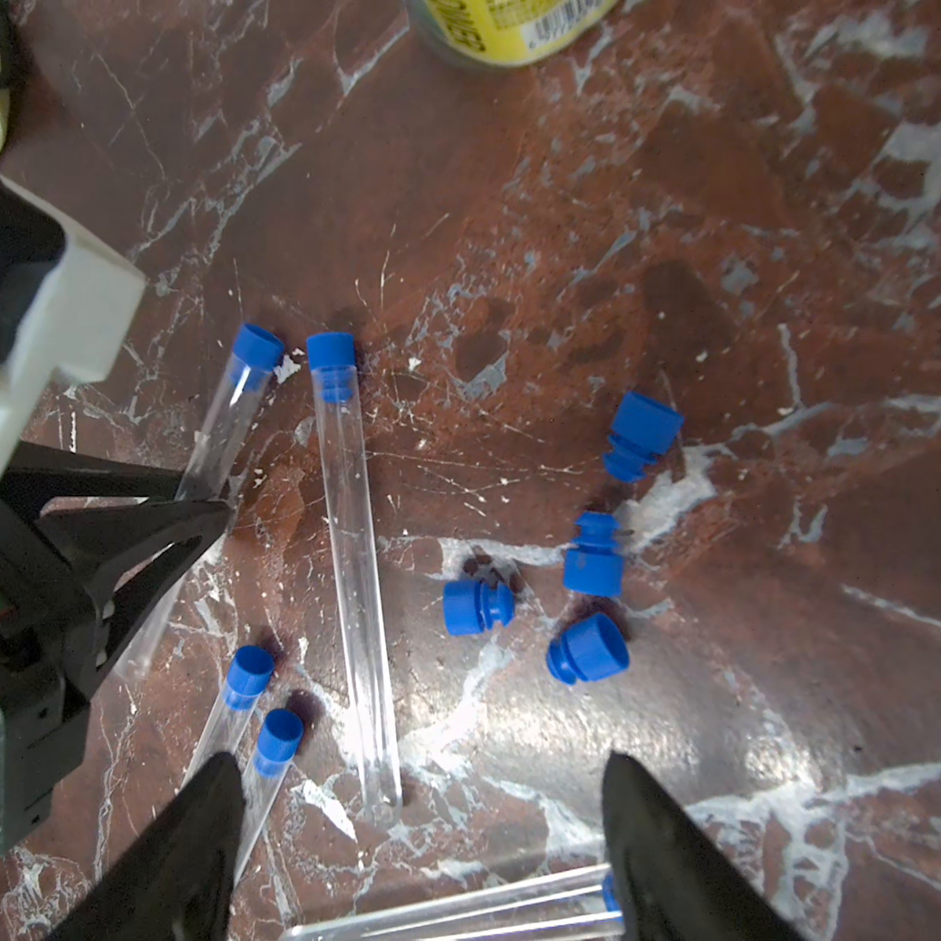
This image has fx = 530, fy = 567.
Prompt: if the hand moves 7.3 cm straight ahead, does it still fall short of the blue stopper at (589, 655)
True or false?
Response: false

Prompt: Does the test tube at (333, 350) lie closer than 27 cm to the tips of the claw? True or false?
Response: true

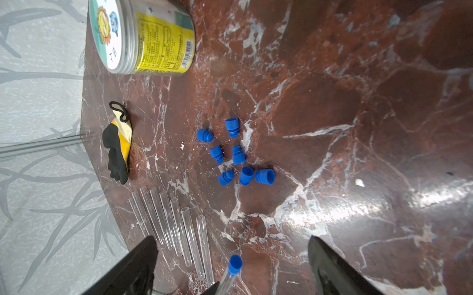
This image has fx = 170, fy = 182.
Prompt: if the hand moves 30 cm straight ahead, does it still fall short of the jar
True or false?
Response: false

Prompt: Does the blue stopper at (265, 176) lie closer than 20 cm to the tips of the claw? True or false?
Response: true

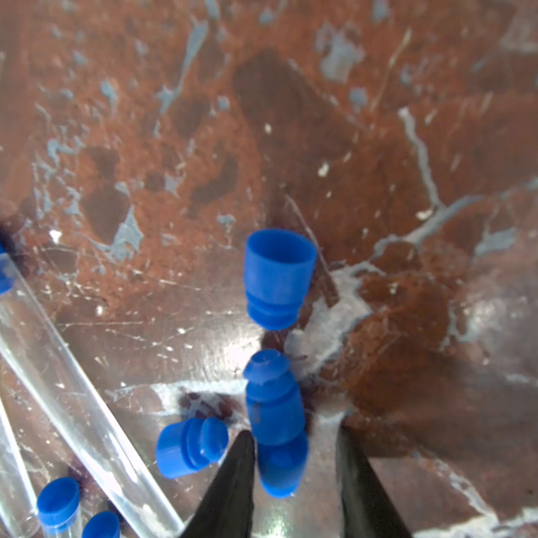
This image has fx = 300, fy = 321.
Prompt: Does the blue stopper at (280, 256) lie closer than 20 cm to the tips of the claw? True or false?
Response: true

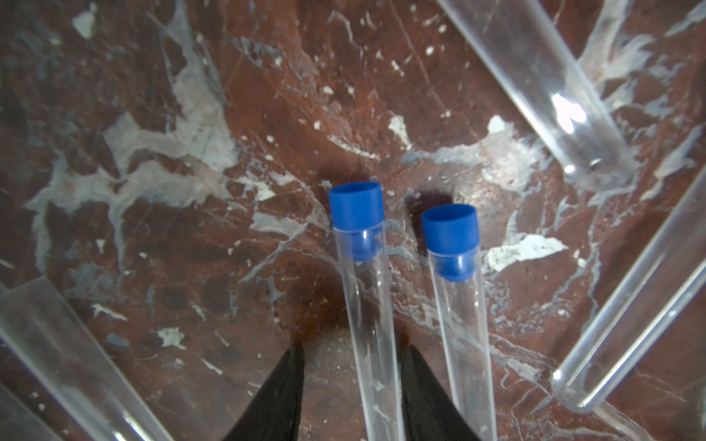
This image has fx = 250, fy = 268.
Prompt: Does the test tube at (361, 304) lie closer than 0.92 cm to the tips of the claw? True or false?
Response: false

